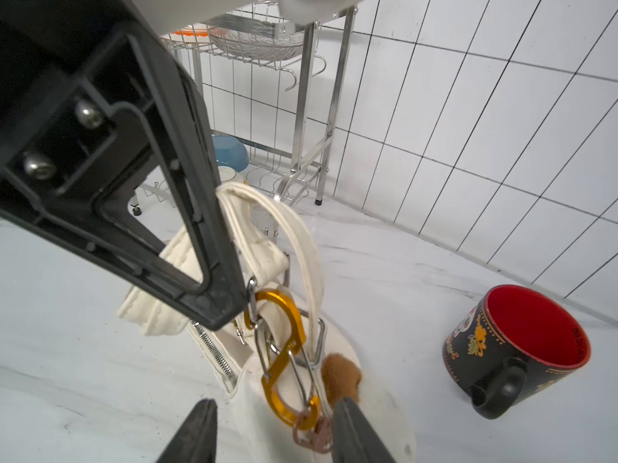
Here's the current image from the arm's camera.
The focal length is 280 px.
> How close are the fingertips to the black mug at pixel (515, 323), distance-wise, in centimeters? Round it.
Roughly 41 centimeters.
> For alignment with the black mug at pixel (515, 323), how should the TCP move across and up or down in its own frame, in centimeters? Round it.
Right: 31 centimeters, down: 15 centimeters.
